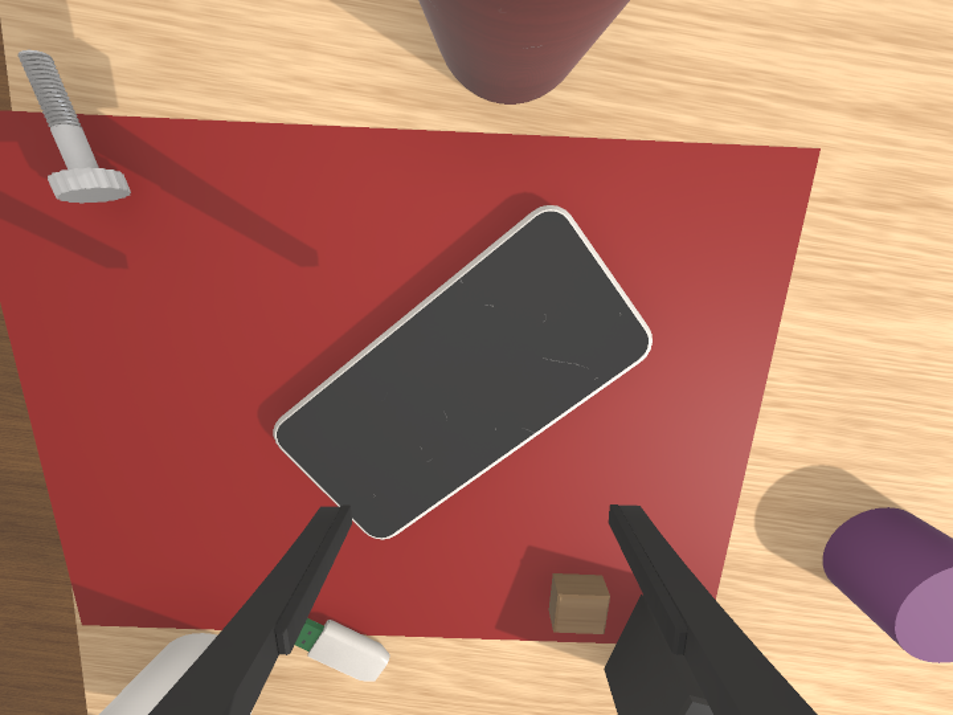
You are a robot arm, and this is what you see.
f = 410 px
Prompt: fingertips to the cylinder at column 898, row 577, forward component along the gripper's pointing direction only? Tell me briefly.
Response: About 4.8 cm along the axis.

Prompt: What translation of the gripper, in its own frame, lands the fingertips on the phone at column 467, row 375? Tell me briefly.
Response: It's 0.4 cm left, 1.4 cm up and 6.5 cm forward.

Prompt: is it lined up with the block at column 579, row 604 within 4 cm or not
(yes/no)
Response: No.

